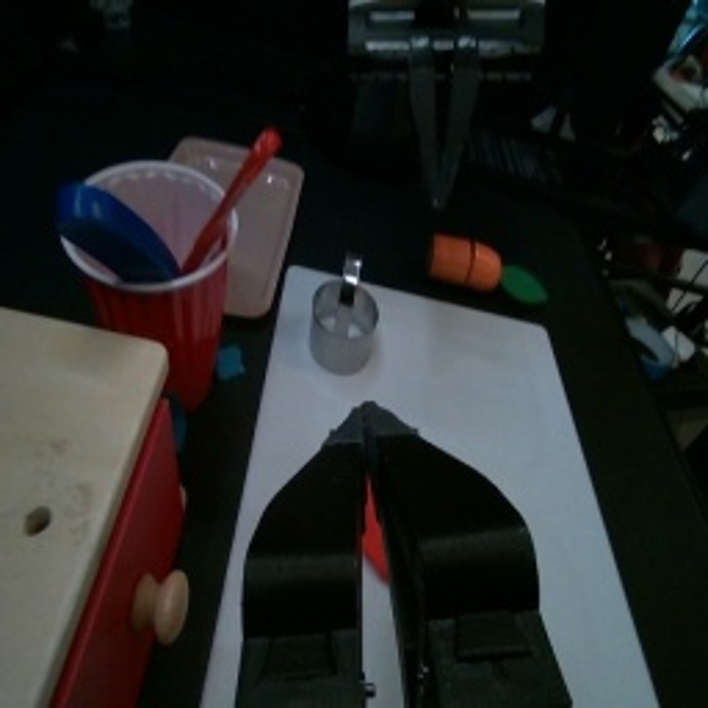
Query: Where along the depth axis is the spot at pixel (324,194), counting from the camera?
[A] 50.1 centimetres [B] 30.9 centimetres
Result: A
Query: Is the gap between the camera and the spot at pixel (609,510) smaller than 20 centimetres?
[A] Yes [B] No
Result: B
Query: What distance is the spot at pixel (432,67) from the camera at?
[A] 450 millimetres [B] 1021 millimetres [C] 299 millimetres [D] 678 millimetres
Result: C
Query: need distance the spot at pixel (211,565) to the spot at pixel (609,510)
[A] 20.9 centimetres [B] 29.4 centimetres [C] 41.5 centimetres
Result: B
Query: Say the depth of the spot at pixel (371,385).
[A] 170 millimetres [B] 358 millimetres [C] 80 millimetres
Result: B
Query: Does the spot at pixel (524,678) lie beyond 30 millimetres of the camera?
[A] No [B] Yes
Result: B
